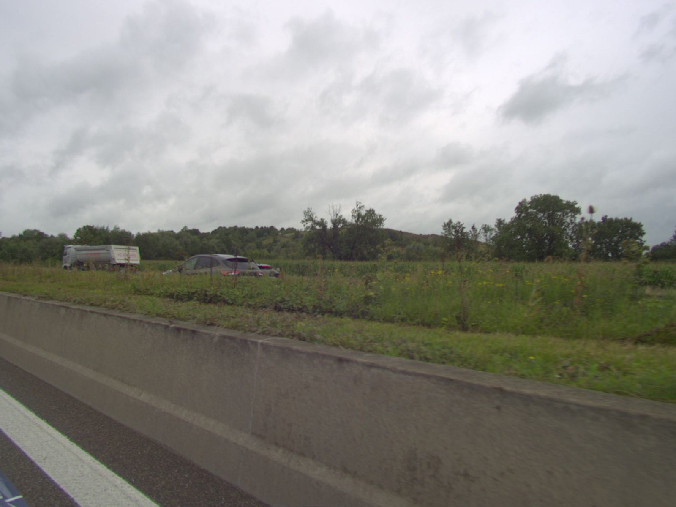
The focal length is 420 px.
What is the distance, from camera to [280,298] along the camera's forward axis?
533cm

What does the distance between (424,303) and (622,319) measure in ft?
5.00

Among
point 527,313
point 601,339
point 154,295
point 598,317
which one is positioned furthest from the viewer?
point 154,295

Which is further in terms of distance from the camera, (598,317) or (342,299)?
(342,299)

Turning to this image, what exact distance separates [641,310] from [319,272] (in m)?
3.55

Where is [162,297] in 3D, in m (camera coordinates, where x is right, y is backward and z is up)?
(-2.82, -6.62, -0.69)

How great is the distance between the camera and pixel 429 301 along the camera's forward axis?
456cm

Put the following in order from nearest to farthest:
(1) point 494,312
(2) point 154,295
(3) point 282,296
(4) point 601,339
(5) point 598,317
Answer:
(4) point 601,339 → (5) point 598,317 → (1) point 494,312 → (3) point 282,296 → (2) point 154,295

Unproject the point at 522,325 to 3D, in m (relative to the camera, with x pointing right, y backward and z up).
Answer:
(1.43, -3.38, -0.54)

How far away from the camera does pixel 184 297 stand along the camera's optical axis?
6.25m

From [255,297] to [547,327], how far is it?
143 inches

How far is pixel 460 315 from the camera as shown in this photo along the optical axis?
153 inches

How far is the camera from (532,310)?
3.57 metres

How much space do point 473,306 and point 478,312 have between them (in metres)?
0.19

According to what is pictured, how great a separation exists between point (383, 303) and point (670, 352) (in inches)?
104

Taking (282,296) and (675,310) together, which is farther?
(282,296)

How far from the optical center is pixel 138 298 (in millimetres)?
6387

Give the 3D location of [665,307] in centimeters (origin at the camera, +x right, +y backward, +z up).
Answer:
(247, -335, -40)

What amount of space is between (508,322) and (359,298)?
1657mm

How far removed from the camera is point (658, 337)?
9.38 ft

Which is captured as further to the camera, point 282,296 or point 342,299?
point 282,296

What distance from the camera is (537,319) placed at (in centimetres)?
342

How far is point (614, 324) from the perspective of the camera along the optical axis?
10.4ft
